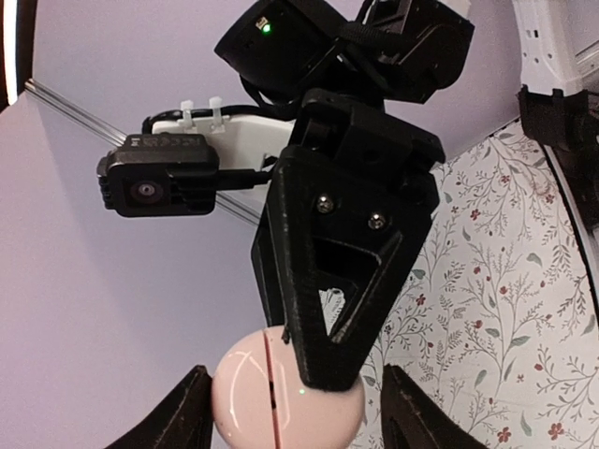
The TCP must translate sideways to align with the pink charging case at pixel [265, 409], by 9 millimeters to the left.
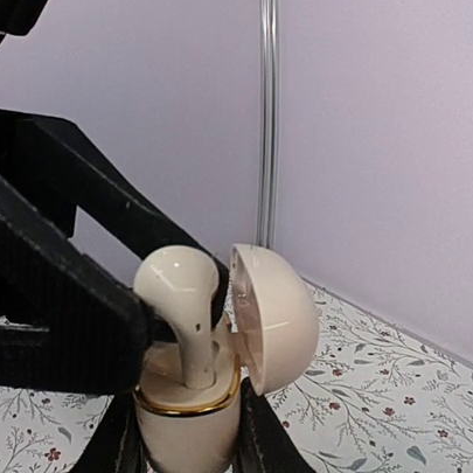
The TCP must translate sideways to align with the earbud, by 3 millimeters to the left.
